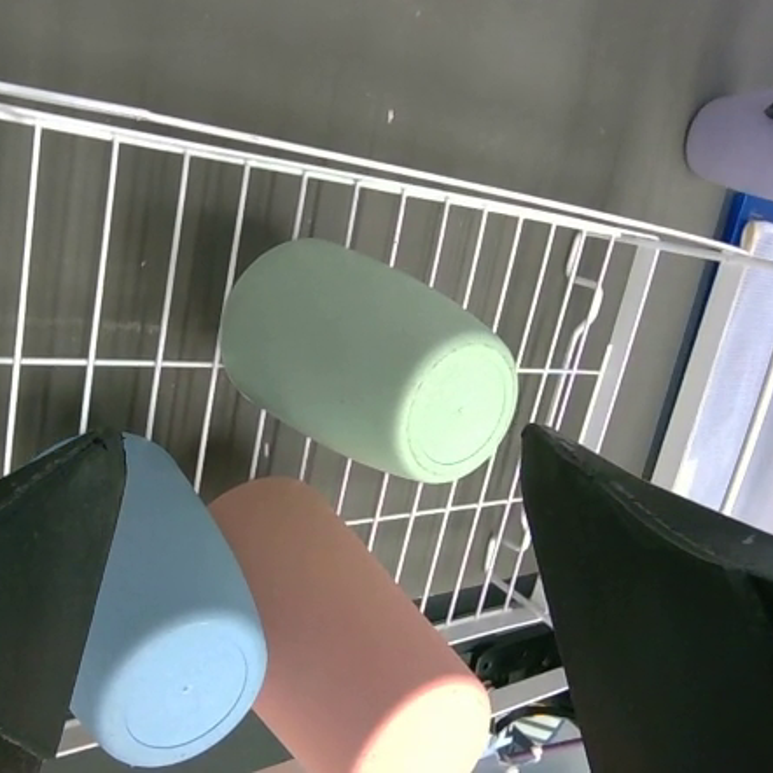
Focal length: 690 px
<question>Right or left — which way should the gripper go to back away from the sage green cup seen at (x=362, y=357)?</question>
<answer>left</answer>
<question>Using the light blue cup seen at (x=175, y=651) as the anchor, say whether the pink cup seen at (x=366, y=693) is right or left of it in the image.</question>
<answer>right</answer>
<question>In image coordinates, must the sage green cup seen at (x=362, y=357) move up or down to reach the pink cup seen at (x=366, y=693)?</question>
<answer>down</answer>
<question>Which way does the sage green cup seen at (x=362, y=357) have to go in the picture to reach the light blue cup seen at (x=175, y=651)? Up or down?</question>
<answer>down</answer>
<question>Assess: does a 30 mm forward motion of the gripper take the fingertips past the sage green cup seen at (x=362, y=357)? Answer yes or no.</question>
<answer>no</answer>
